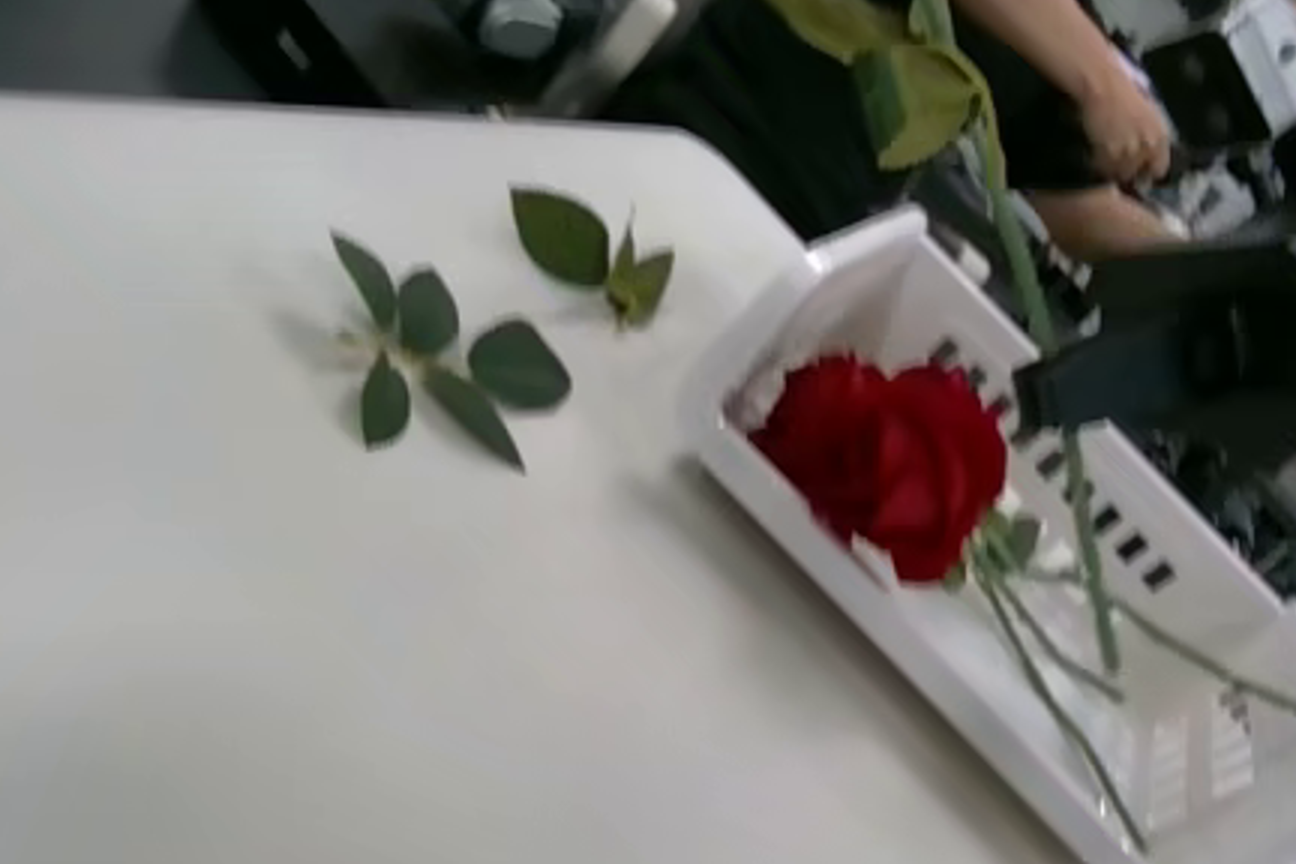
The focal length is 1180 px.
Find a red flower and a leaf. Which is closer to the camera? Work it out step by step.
Red flower: pixel (919, 469), depth ≈ 54.7 cm
Leaf: pixel (559, 235), depth ≈ 64.9 cm
Compare the depths: 54.7 < 64.9
Closer: red flower
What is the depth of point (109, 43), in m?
1.901
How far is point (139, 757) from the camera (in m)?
0.314
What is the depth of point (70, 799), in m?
0.295
